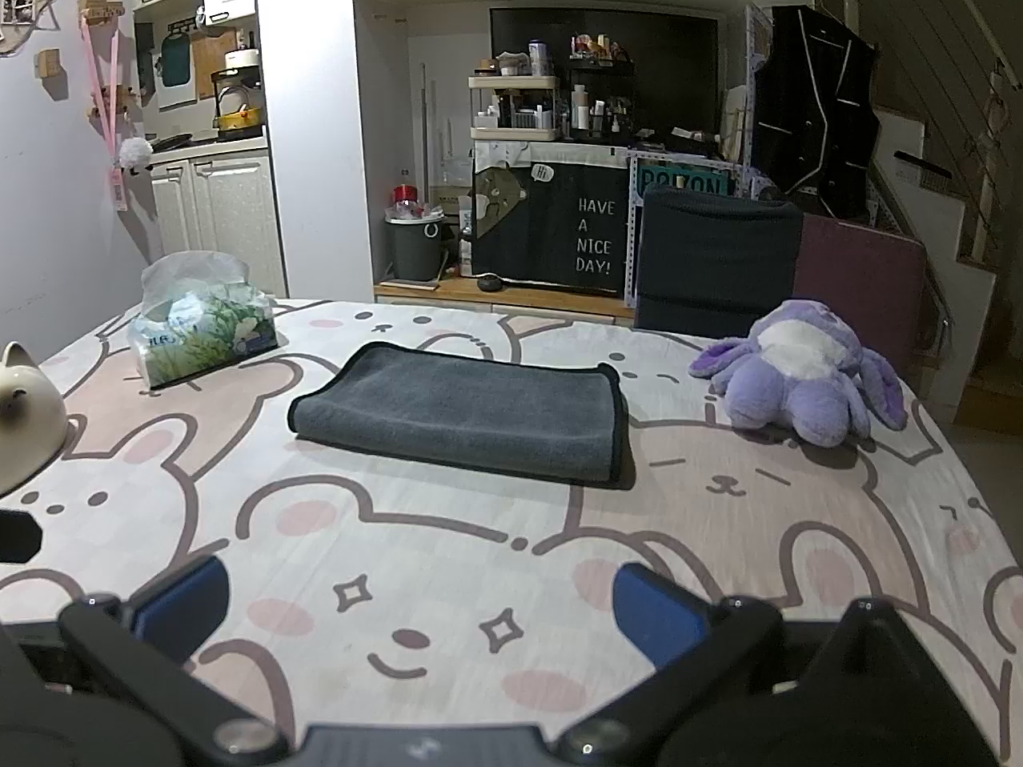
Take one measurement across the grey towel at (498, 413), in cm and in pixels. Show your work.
Real size ≈ 30.5 cm
Edges: (308, 394), (625, 426)
Size in pixels = √((625 − 308)² + (426 − 394)²) = 319 px
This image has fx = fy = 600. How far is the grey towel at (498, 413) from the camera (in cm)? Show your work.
Depth = focal length × real size ÷ size in pixels = 600 × 30.5 ÷ 319 = 57.4 cm
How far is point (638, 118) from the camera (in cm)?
203.8
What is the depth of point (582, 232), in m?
2.148
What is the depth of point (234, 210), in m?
2.500
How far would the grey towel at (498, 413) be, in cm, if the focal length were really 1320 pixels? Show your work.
Depth = focal length × real size ÷ size in pixels = 1320 × 30.5 ÷ 319 = 126.2 cm
